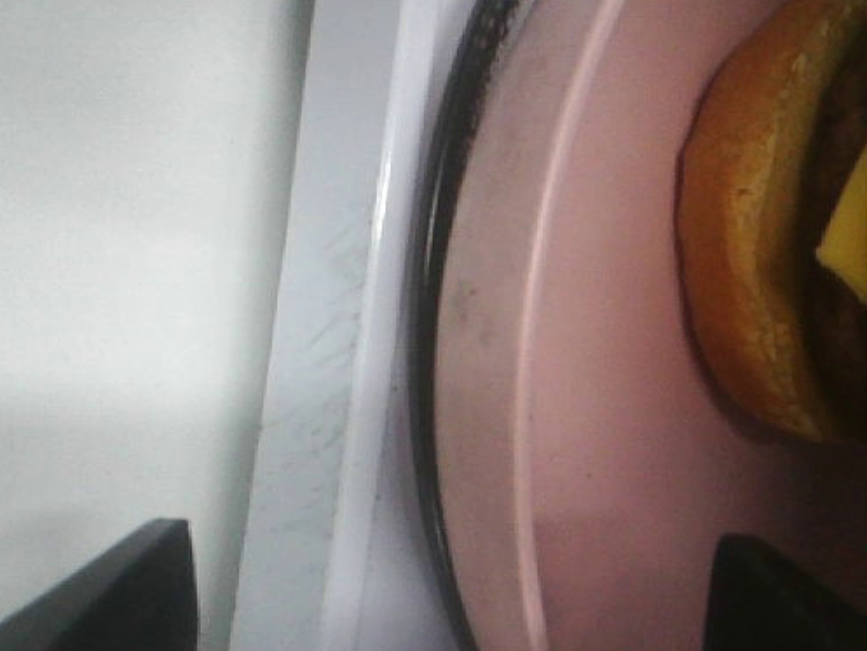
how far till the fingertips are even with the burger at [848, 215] 5.8 cm
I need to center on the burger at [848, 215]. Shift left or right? right
